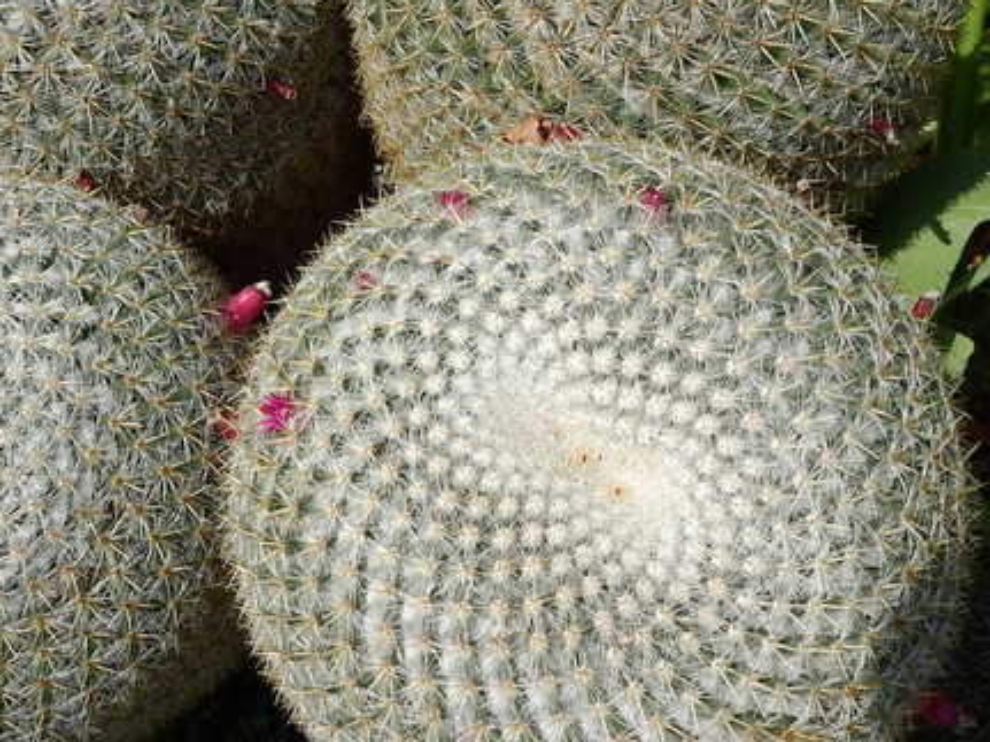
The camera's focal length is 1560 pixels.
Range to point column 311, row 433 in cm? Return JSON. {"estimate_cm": 24.3}
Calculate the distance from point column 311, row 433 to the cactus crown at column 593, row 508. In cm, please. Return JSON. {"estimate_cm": 4.6}
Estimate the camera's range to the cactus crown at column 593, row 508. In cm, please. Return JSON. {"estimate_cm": 22.9}
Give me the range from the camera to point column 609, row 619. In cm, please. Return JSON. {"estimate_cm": 22.5}
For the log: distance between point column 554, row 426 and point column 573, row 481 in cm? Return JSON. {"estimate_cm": 0.9}
